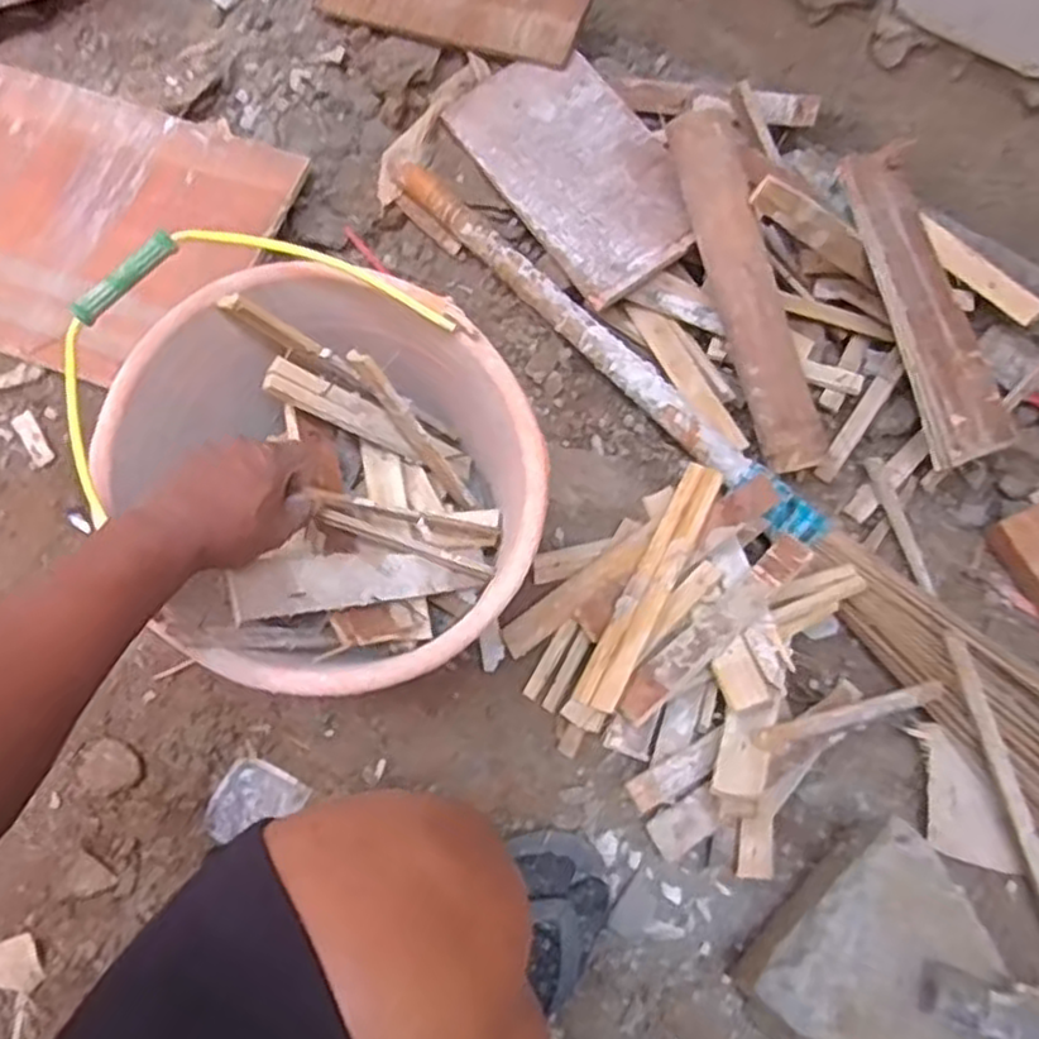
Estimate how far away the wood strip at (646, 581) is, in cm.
71.4
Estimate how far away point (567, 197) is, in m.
0.894
